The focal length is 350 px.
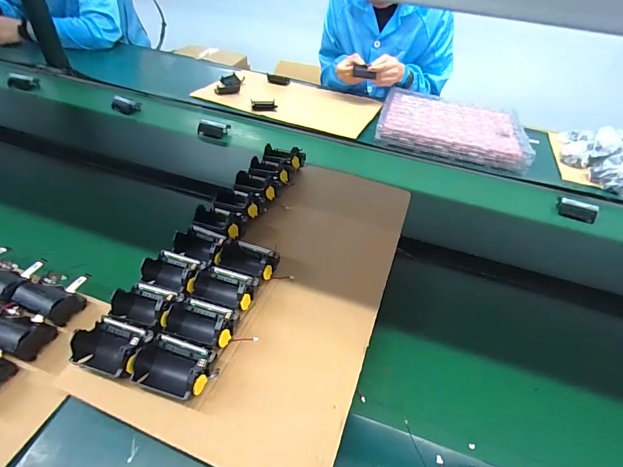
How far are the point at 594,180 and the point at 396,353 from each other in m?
0.72

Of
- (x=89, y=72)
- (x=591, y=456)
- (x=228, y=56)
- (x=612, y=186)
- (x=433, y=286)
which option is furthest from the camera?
(x=228, y=56)

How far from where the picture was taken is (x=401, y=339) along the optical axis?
48.9cm

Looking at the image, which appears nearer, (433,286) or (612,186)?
(433,286)

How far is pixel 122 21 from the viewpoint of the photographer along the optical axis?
1.21 meters

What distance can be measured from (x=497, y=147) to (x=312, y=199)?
20.15 inches

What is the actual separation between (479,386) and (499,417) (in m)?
0.04

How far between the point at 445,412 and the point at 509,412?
8.3cm

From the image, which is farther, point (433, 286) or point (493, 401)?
point (433, 286)

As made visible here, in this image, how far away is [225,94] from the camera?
1001mm

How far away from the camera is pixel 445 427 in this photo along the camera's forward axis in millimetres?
419

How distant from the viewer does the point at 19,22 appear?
1.07 m

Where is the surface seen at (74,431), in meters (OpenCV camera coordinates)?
(-0.255, 0.214, 0.379)

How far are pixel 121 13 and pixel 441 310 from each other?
1.38m

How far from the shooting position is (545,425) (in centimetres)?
43.3

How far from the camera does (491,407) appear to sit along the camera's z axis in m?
0.44

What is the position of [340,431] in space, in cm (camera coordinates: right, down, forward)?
(2.9, 20.0, 35.4)

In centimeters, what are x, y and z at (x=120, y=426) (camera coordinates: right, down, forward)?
(-20.7, 21.0, 38.1)

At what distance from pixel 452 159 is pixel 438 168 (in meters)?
0.04

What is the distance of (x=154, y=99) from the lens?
0.95 metres

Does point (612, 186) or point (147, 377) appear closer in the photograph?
point (147, 377)

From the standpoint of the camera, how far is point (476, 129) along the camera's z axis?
912mm

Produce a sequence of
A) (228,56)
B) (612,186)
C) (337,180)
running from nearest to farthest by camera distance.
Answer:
(337,180) < (612,186) < (228,56)
